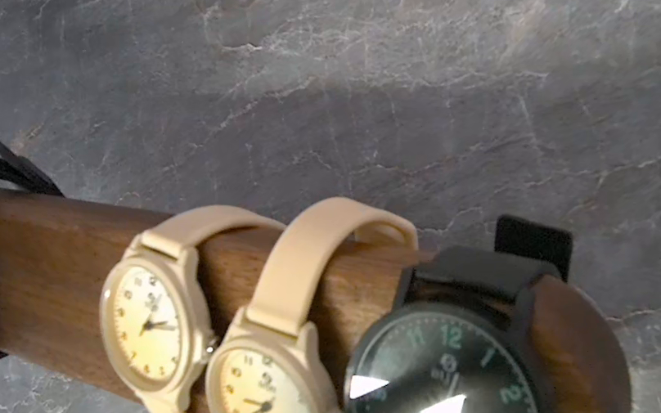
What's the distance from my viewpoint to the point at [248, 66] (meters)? about 0.26 meters
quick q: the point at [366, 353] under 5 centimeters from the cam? no
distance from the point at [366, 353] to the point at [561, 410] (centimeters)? about 4 centimeters
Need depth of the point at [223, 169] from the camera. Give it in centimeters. about 26 centimeters
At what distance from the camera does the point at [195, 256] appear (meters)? about 0.14 meters
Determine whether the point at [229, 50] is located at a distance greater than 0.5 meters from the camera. no
